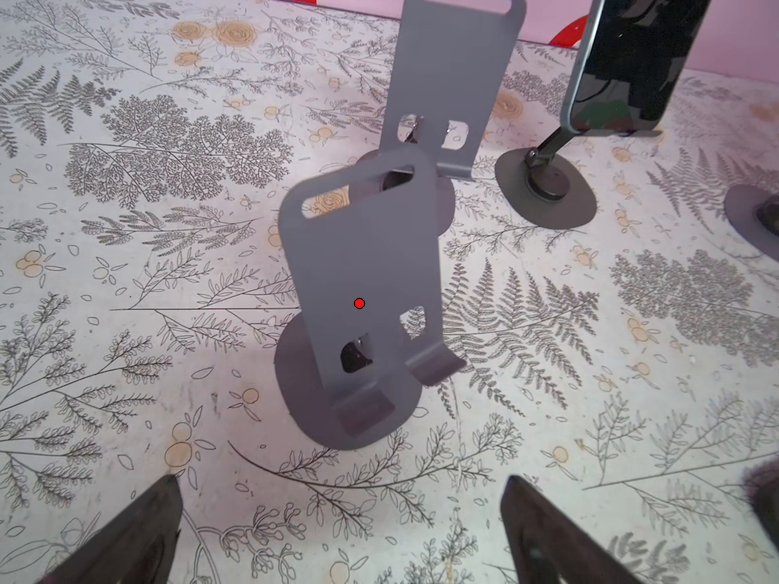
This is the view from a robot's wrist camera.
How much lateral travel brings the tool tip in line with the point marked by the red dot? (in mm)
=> 7 millimetres to the right
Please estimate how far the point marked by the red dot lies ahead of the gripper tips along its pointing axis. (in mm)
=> 45 millimetres
